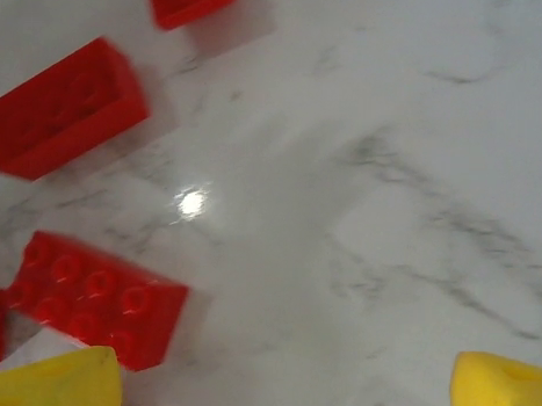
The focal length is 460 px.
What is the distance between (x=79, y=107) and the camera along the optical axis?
0.184 metres

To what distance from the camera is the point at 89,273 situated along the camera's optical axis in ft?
0.546

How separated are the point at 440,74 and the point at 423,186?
0.136ft

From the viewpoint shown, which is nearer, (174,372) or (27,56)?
(174,372)

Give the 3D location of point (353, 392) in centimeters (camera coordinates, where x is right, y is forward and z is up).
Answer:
(2.8, 15.4, -6.4)

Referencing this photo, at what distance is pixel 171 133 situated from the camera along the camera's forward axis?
19.2cm

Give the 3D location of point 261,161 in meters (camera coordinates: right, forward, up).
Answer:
(-0.004, 0.178, 0.016)

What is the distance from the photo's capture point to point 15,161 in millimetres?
186

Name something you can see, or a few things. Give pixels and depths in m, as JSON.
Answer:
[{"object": "red oblong brick", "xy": [98, 299], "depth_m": 0.164}]

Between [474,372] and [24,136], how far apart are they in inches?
7.22

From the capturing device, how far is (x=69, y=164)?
0.205 metres

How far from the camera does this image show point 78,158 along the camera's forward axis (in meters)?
0.204

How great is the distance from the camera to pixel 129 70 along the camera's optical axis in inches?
7.53

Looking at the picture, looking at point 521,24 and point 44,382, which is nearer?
point 44,382

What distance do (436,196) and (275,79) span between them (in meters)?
0.077

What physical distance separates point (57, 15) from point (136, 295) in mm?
150

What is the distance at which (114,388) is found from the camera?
0.092m

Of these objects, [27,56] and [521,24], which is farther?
[27,56]
